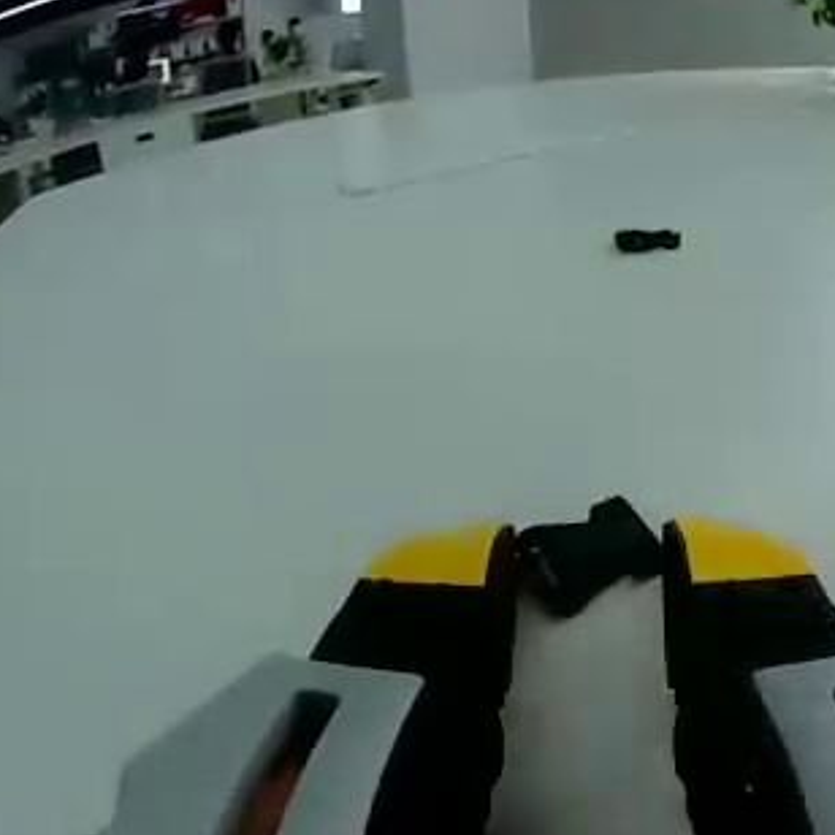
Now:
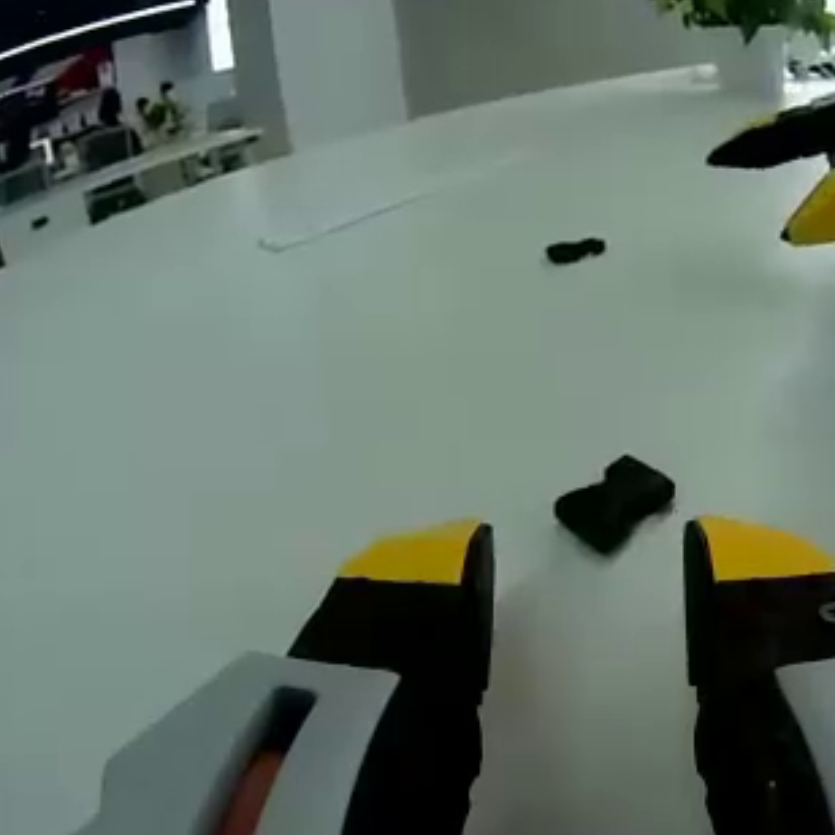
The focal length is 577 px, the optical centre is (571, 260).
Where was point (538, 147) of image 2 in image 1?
[643, 127]
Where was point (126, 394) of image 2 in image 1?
[160, 322]
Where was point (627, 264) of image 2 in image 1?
[701, 264]
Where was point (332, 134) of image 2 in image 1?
[449, 87]
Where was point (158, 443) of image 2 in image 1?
[173, 377]
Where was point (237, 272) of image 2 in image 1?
[306, 214]
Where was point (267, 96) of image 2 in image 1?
[392, 42]
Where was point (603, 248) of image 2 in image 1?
[677, 242]
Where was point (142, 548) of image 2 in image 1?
[124, 480]
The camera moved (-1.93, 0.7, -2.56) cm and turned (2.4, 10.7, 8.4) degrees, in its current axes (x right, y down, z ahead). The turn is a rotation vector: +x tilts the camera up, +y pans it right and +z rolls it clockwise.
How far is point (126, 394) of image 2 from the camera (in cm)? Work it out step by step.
In image 1: (160, 322)
Lens distortion: too large to triangulate
Estimated depth: about 22.1 cm
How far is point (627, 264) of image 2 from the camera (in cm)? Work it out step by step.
In image 1: (701, 264)
Lens distortion: small
Corrected for the turn = (701, 264) rotated by (-2.4, -10.7, -8.4) degrees = (592, 277)
Shift in x = 592 - 627 = -35 px
Pixels from centre = 592 - 571 = 21 px
Depth = (focal length * move right - pixels from centre * move ahead) / shift = (577 * (-1.93) - 21 * (-2.56)) / (-35) = (-1113.61 - (-53.76)) / (-35) = -1059.85 / (-35) = 30.3 cm
